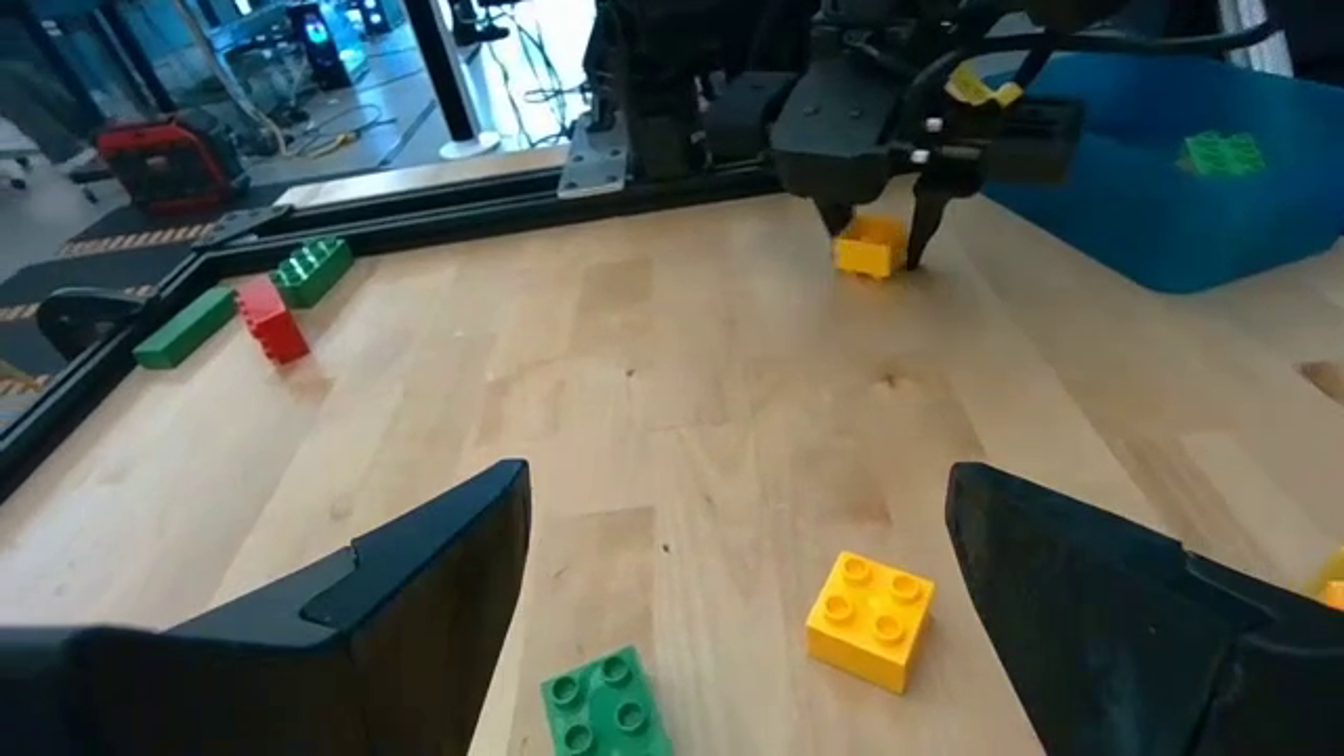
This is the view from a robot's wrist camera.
Q: To shift a digital zoom from framing the yellow block at (866, 616) to framing the green block at (605, 704), which horizontal direction must the view pan in the image, right or left?
A: left
Q: If this photo were mirrored left-to-right, would the green block at (605, 704) appear on the right or left of the yellow block at (866, 616)?
A: right
